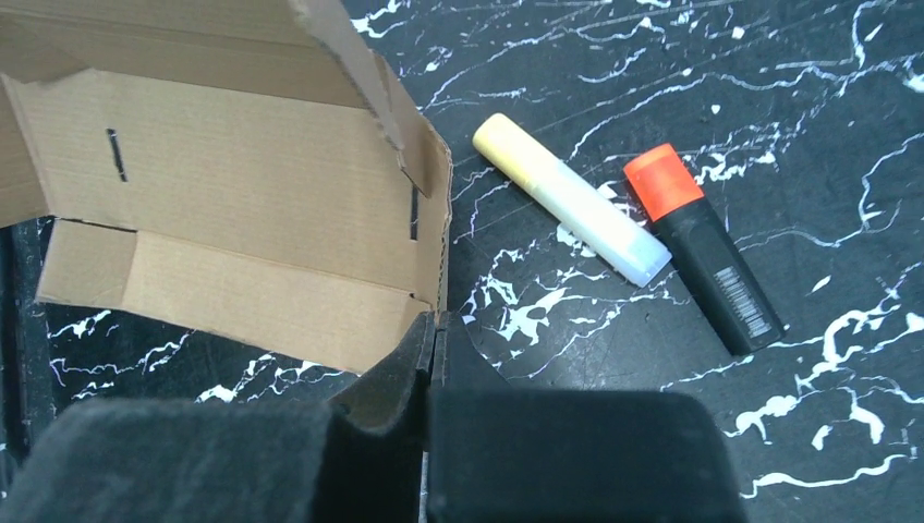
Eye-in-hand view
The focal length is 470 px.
| est. length of the marker at (717,277) | 10 centimeters. |
| the marker at (717,277) to the paper box at (222,146) dist | 23 centimeters. |
| the marker at (717,277) est. width | 3 centimeters. |
